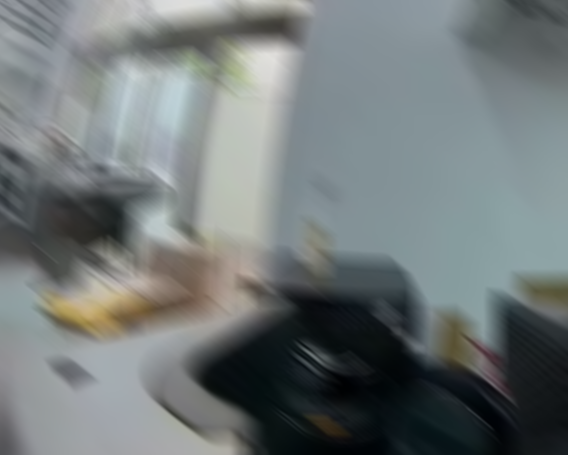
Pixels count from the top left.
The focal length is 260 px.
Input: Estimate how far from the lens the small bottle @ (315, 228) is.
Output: Approximately 1.2m
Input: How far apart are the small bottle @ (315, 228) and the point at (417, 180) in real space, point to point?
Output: Approximately 0.8m
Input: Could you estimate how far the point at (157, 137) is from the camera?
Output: Approximately 2.7m
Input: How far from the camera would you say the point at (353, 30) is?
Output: Approximately 1.5m
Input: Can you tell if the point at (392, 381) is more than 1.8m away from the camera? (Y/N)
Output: N
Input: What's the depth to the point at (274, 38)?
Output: Approximately 2.2m
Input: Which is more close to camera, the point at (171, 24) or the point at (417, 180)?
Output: The point at (417, 180)
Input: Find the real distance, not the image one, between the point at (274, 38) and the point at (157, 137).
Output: Approximately 1.5m
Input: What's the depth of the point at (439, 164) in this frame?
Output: Approximately 1.4m
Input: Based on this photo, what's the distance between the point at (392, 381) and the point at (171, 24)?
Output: Approximately 3.6m
